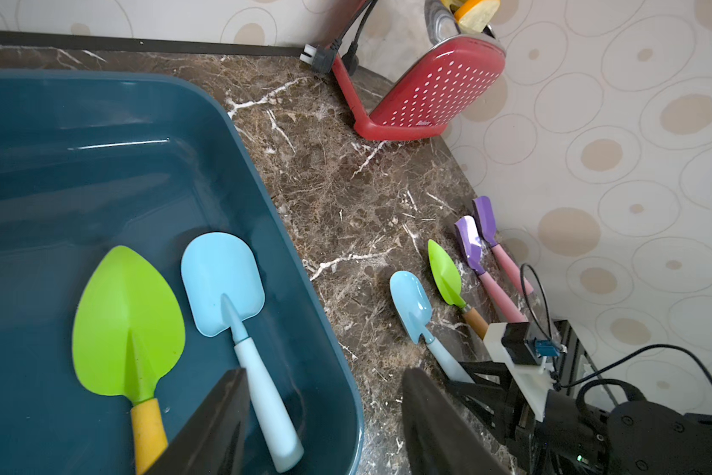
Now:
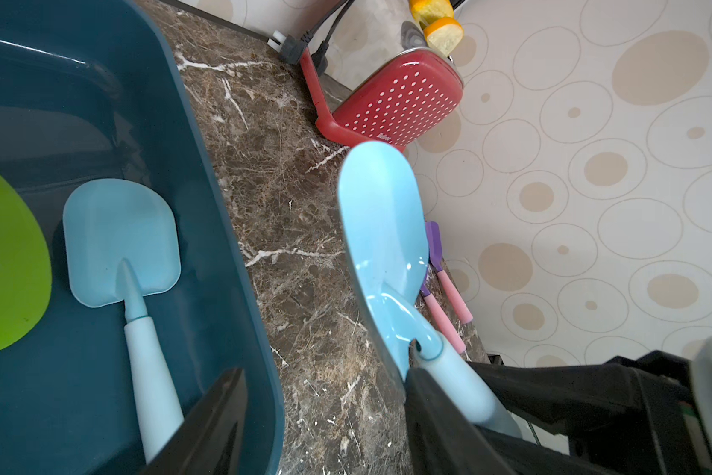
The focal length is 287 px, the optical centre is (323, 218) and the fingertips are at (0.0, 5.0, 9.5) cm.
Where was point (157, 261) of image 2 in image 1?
[247, 291]
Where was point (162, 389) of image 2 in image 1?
[268, 391]
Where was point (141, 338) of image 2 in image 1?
[247, 355]
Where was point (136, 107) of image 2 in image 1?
[210, 166]
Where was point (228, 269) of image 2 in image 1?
[299, 289]
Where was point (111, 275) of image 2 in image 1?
[218, 309]
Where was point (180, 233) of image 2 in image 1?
[259, 266]
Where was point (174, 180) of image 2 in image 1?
[248, 225]
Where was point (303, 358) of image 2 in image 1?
[369, 350]
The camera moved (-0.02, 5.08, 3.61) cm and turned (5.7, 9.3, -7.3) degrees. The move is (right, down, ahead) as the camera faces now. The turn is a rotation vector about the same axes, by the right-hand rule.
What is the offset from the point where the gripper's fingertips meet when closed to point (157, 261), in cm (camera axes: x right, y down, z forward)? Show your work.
In image 1: (247, 291)
Lens distortion: small
Corrected for the turn = (247, 291) rotated by (-5.7, -9.3, 7.3) degrees = (180, 313)
Parallax in y = 313 - 261 = 52 px
Pixels from centre = 313 - 218 = 95 px
Depth = (focal length · move down - pixels from centre · move ahead) / parallax = (287 · 5.08 - 95 · 3.61) / 52 = (1457.96 - 342.95) / 52 = 1115.01 / 52 = 21.4 cm
Right of the camera ≈ -12.3 cm
Down from the camera ≈ 3.0 cm
Offset = (right, down, depth) - fingertips = (-12.3, 3.0, 21.4) - (0.0, 5.0, 9.5) = (-12.3, -2.0, 11.9) cm
If I closed now, would that point be between the fingertips? no
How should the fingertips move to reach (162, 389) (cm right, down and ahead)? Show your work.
In image 1: (268, 391)
Lens distortion: small, but non-square pixels can throw off triangulation
Depth ≈ 18.5 cm
Right of the camera ≈ -10.4 cm
Down from the camera ≈ 10.3 cm
Offset = (right, down, depth) - fingertips = (-10.4, 10.3, 18.5) - (0.0, 5.0, 9.5) = (-10.4, 5.3, 9.0) cm
If I closed now, would that point be between the fingertips? no
